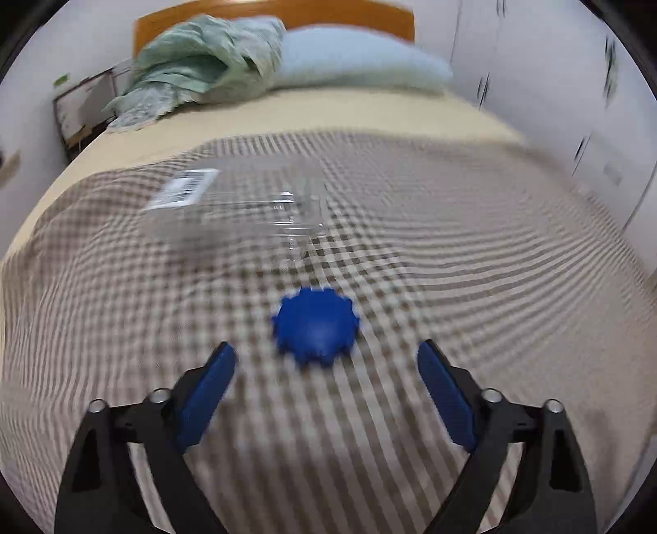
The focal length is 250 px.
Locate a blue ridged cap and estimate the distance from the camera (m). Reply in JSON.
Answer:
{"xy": [316, 328], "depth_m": 0.144}

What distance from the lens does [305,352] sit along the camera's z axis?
13.8 cm

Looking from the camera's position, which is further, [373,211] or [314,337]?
[373,211]

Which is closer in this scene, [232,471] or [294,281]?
[232,471]

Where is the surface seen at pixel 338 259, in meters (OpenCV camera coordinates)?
(0.012, -0.014, 0.202)

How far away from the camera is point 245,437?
11.2cm

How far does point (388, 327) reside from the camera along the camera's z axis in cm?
16.5

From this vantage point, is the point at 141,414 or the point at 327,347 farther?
the point at 327,347

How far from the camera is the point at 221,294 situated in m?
0.169

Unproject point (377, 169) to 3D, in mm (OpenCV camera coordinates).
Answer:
(73, -147, 319)

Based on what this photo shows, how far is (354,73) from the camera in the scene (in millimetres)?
732

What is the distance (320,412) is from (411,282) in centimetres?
12.0

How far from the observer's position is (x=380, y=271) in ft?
0.649

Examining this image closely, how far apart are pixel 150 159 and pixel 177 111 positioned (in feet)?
1.228

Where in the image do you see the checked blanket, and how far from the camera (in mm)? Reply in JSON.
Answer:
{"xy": [451, 263], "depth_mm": 213}

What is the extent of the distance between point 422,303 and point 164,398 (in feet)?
0.566

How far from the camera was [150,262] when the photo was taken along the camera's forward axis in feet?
0.588

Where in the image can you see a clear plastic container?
[235, 209]

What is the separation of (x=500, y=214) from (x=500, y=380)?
25.3cm

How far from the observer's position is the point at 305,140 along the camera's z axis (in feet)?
1.216
